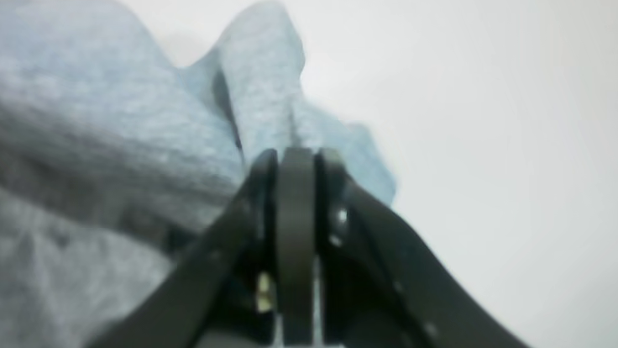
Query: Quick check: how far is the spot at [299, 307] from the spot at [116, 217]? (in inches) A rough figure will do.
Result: About 5 in
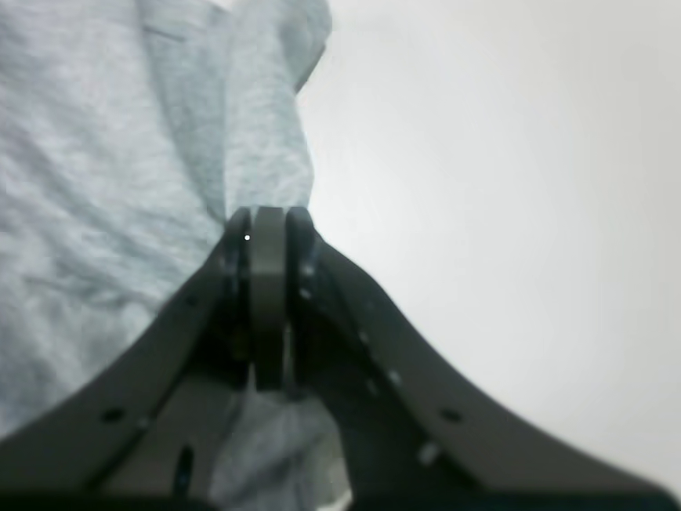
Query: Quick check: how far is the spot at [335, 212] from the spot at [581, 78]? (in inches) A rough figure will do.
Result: About 5 in
